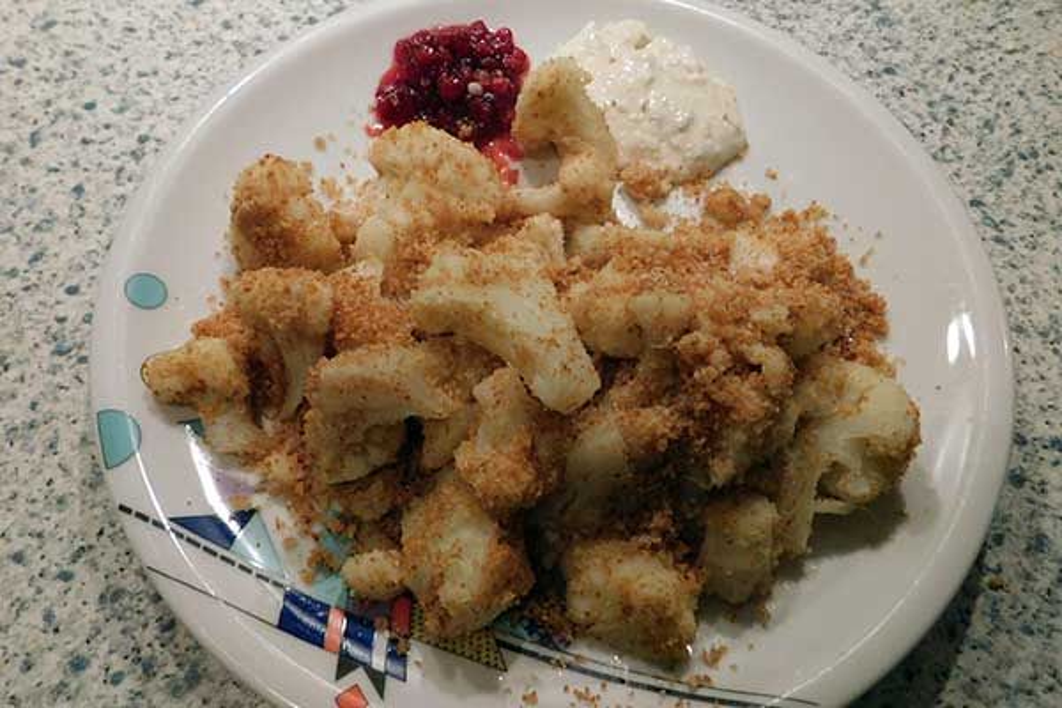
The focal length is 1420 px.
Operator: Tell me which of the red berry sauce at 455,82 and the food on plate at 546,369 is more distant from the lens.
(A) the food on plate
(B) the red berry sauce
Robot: B
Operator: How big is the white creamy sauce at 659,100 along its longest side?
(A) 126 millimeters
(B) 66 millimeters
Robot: B
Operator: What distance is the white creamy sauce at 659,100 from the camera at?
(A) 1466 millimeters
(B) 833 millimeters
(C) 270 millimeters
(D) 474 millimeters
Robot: D
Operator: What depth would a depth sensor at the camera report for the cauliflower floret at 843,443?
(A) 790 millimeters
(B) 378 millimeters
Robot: B
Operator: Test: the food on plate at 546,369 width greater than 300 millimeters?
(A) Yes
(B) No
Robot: B
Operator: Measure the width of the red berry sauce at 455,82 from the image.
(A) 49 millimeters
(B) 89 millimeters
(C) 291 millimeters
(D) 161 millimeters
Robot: A
